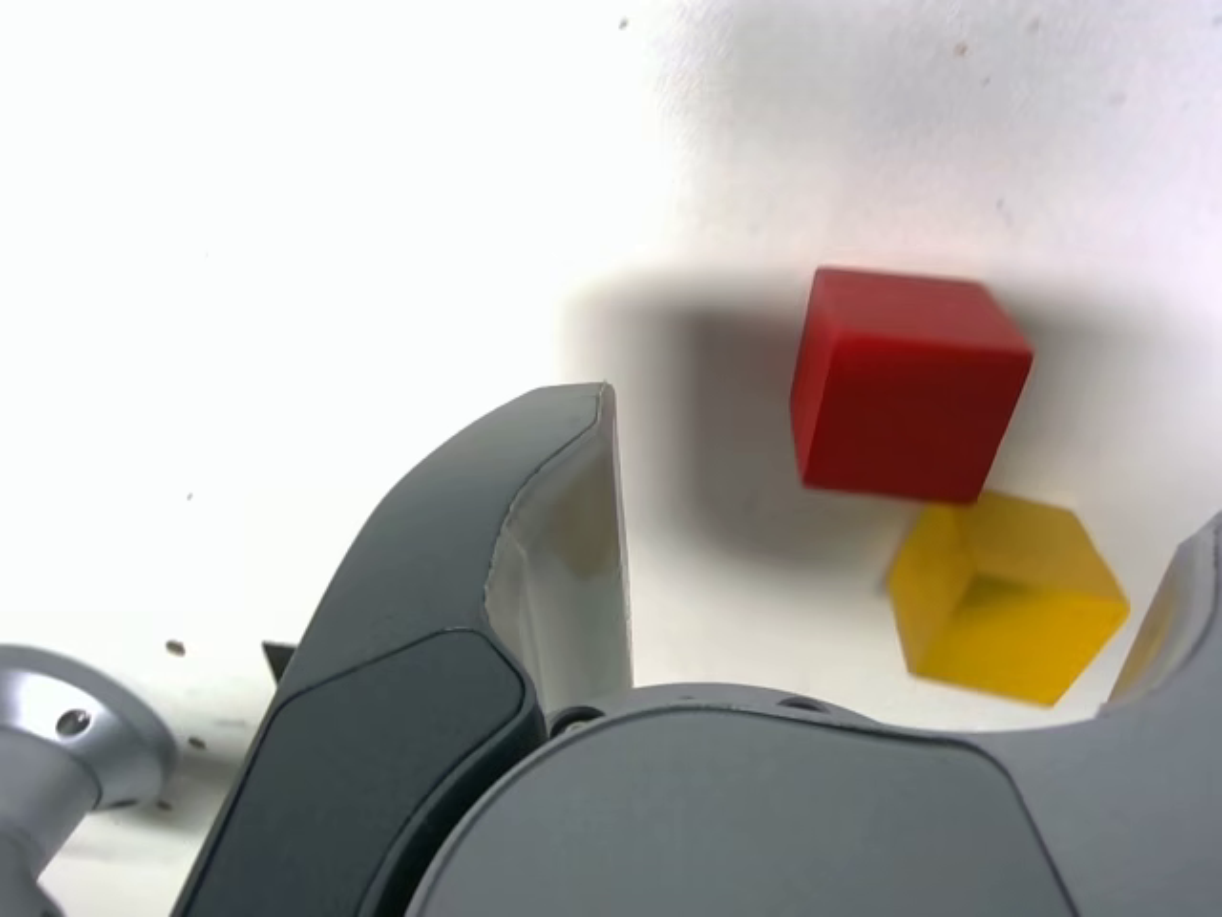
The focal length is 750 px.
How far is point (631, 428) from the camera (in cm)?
21.7
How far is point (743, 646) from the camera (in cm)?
26.0
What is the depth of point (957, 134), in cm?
16.4
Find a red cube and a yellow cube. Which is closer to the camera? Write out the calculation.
Red cube: pixel (909, 373), depth ≈ 15.4 cm
Yellow cube: pixel (1007, 600), depth ≈ 18.4 cm
Depths: 15.4 < 18.4
Closer: red cube
